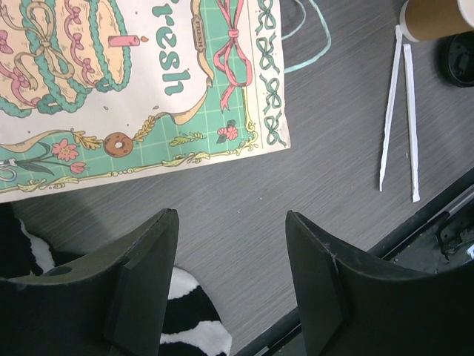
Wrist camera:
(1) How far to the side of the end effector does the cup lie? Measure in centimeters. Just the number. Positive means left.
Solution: -25.4
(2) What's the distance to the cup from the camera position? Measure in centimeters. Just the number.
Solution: 37.7
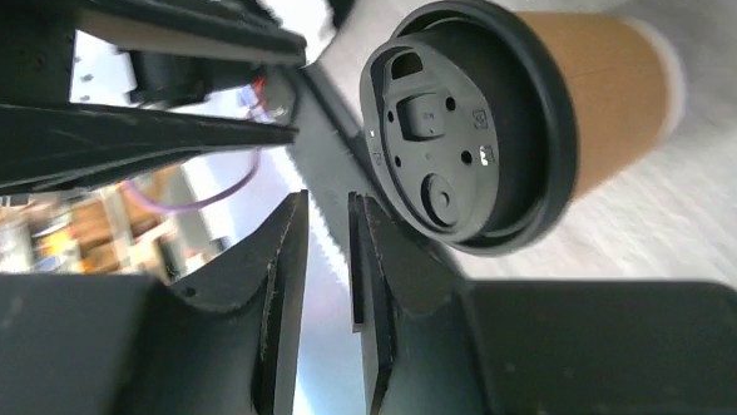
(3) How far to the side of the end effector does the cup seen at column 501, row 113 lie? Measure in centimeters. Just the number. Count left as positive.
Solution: -4.9
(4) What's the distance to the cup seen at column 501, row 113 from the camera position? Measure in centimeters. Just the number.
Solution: 13.8
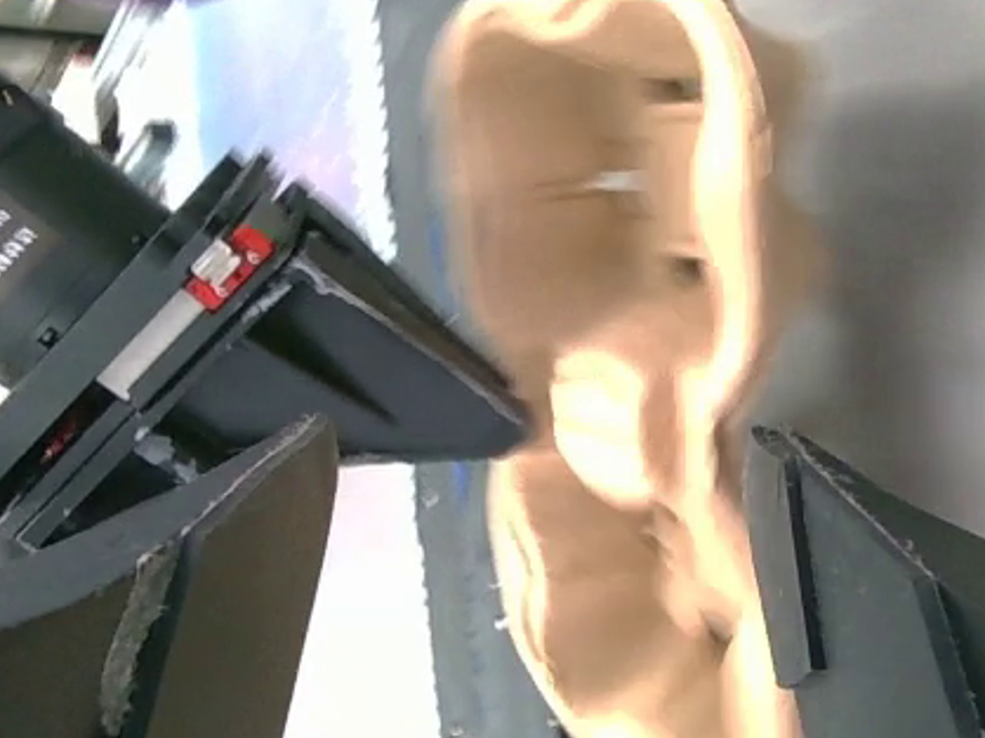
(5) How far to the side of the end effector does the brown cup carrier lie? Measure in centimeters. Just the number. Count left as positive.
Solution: -2.4
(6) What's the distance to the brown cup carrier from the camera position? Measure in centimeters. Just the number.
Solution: 25.3
